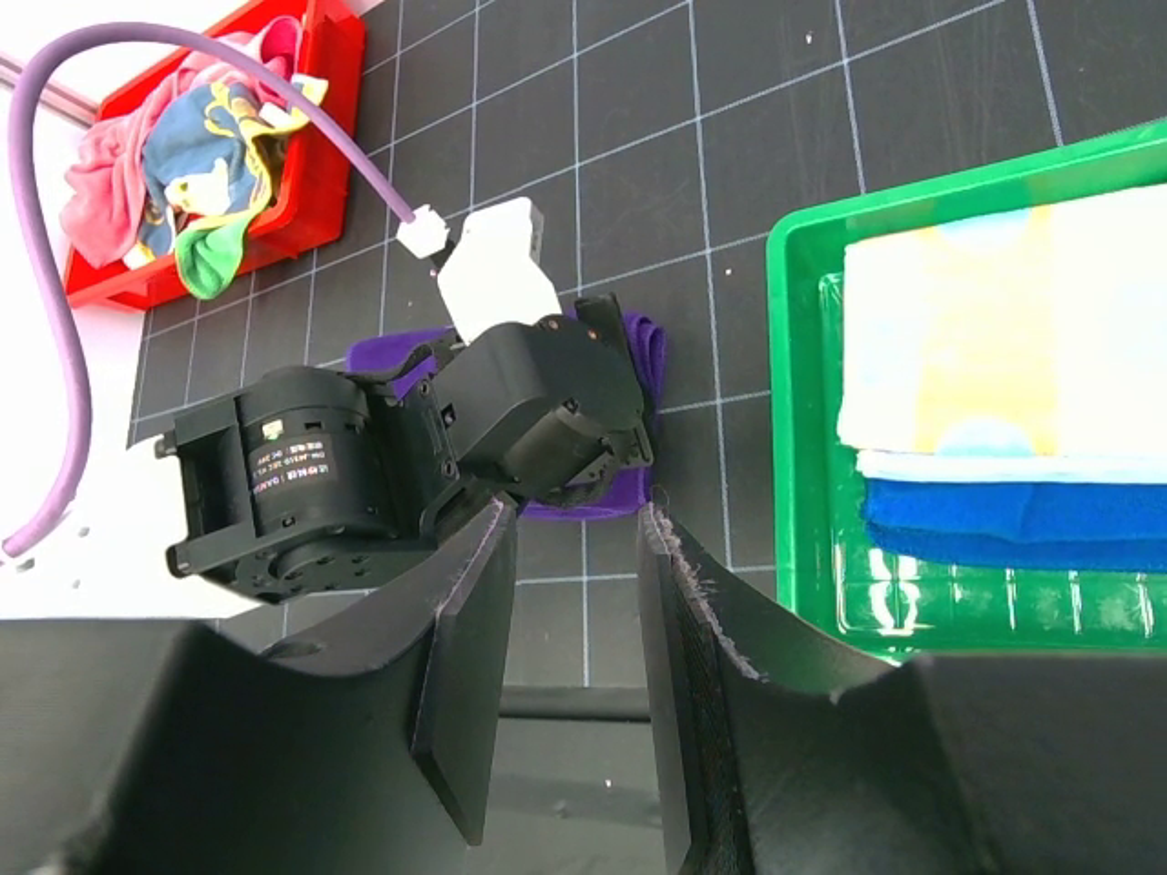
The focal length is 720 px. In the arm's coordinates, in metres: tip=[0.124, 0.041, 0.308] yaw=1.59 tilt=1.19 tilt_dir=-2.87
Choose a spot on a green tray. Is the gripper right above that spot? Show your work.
Green tray: at (885, 602)
Spot straight below the gripper: (867, 582)
Gap right in the image ≈ 0.009 m
Gap up in the image ≈ -0.010 m
Image right, in the arm's axes = (cos(yaw), sin(yaw)) = (cos(1.59), sin(1.59)) = (-0.019, 1.000)
Image up, in the arm's axes = (-sin(yaw), cos(yaw)) = (-1.000, -0.019)
Move = gap right * image right + gap up * image up = 0.009 * (-0.019, 1.000) + (-0.010) * (-1.000, -0.019) = (0.010, 0.009) m
Target = tip + move = (0.124, 0.041) + (0.010, 0.009) = (0.134, 0.050) m
Length of the move = sqrt(0.010^2 + 0.009^2) = 0.013 m
Lined up (within 0.02 m)? 0.013 < 0.02, so yes
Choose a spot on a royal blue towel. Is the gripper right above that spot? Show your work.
Royal blue towel: at (1060, 527)
Spot straight below the gripper: (867, 582)
Gap right in the image ≈ 0.094 m
Gap up in the image ≈ 0.023 m
Image right, in the arm's axes = (cos(yaw), sin(yaw)) = (cos(1.59), sin(1.59)) = (-0.019, 1.000)
Image up, in the arm's axes = (-sin(yaw), cos(yaw)) = (-1.000, -0.019)
Move = gap right * image right + gap up * image up = 0.094 * (-0.019, 1.000) + 0.023 * (-1.000, -0.019) = (-0.025, 0.094) m
Target = tip + move = (0.124, 0.041) + (-0.025, 0.094) = (0.099, 0.135) m
Length of the move = sqrt((-0.025)^2 + 0.094^2) = 0.097 m
Lined up (within 0.02 m)? 0.097 >= 0.02, so no
